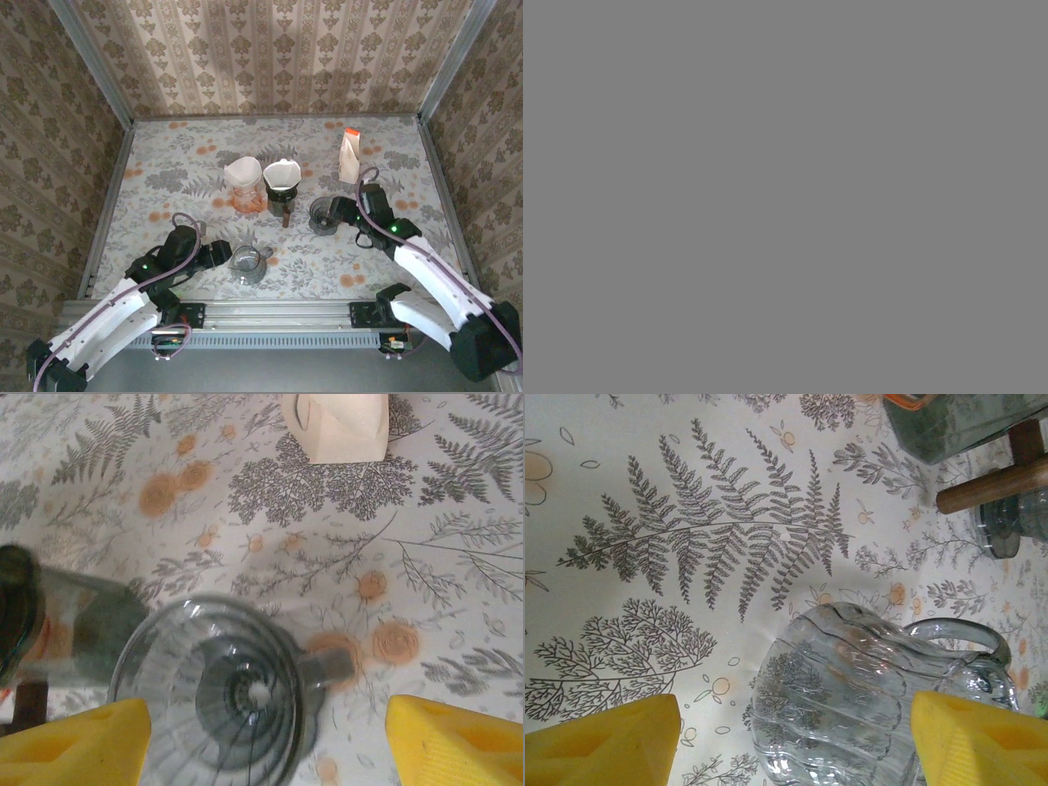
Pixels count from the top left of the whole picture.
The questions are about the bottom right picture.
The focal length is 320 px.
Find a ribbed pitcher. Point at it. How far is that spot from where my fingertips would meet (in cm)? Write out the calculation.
Where the fingertips would meet: at (795, 706), depth: about 9.4 cm
Ribbed pitcher: at (852, 696), depth: about 14.1 cm
Forward = object depth - fingertip depth = 14.1 - 9.4 = 4.7 cm
Right of the fingertips: about 2.6 cm
Down from the fingertips: about 1.3 cm
Straight-line distance = sqrt(forward^2 + right^2 + down^2) = sqrt(4.7^2 + 2.6^2 + 1.3^2) = 5.5 cm
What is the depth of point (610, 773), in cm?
6.1
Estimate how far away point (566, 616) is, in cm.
12.4
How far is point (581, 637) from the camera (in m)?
0.13
